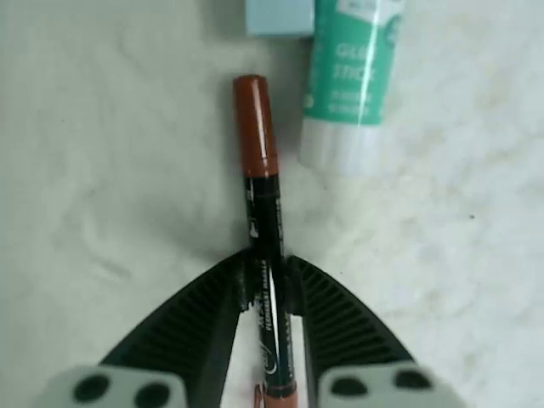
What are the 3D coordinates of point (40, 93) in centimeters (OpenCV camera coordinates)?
(-7.4, -3.4, 11.9)

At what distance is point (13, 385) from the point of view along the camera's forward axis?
16.1cm

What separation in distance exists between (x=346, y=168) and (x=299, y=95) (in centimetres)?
2.9

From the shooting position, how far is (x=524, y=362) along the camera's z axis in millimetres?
149

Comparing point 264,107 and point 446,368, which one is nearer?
point 264,107

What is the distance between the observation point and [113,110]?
121 millimetres

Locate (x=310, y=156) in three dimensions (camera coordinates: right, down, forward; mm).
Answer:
(9, -14, 110)

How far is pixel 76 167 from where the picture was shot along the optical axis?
12.8 cm

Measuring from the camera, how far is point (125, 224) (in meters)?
0.135

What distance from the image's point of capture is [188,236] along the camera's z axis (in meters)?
0.137

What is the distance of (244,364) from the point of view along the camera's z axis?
155 mm

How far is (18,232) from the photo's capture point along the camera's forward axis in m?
0.133

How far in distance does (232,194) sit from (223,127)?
0.023m

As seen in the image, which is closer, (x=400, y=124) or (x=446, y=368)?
(x=400, y=124)

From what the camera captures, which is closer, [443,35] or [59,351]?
[443,35]

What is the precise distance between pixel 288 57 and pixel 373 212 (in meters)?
0.057
